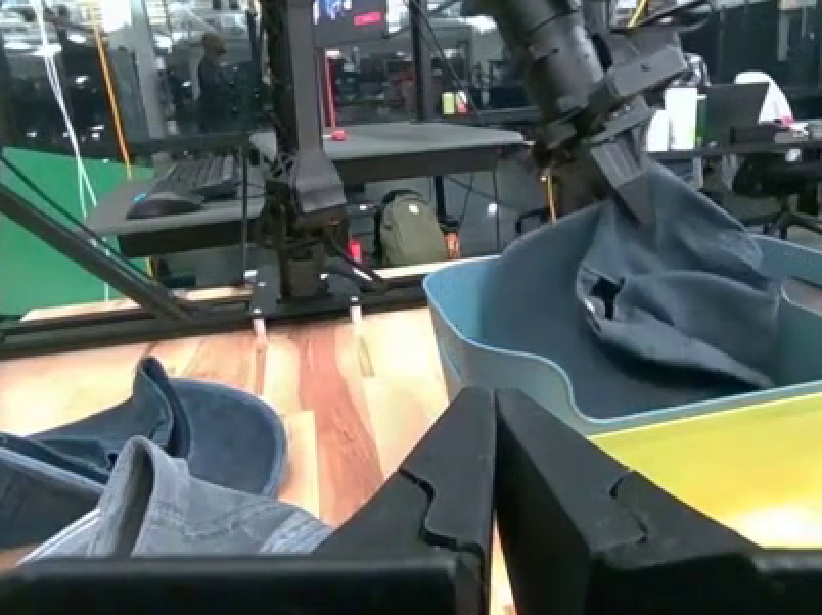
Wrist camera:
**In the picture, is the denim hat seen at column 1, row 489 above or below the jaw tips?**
The denim hat seen at column 1, row 489 appears below the jaw tips in the picture.

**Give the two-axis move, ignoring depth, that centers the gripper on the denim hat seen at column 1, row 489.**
It needs 26.4 centimeters left and 18.2 centimeters down.

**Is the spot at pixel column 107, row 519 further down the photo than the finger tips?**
Yes.

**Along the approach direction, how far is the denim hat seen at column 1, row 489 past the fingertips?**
The denim hat seen at column 1, row 489 is 22.3 centimeters ahead.

